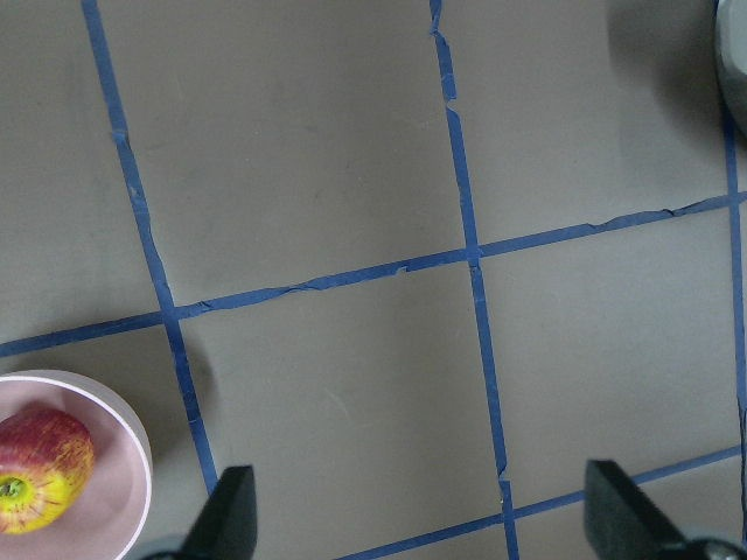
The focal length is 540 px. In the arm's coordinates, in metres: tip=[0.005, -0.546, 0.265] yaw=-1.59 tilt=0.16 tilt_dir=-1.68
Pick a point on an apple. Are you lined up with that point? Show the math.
Apple: pixel (40, 468)
Spot straight below the gripper: (338, 320)
Gap right in the image ≈ -0.192 m
Gap up in the image ≈ -0.073 m
Image right, in the arm's axes = (cos(yaw), sin(yaw)) = (cos(-1.59), sin(-1.59)) = (-0.019, -1.000)
Image up, in the arm's axes = (-sin(yaw), cos(yaw)) = (1.000, -0.019)
Move = gap right · image right + gap up · image up = -0.192 · (-0.019, -1.000) + (-0.073) · (1.000, -0.019) = (-0.069, 0.193) m
New position = tip + move = (0.005, -0.546) + (-0.069, 0.193) = (-0.064, -0.353) m
Distance to move = √((-0.069)² + 0.193²) = 0.205 m
Lined up (within 0.02 m)? 0.205 ≥ 0.02, so no
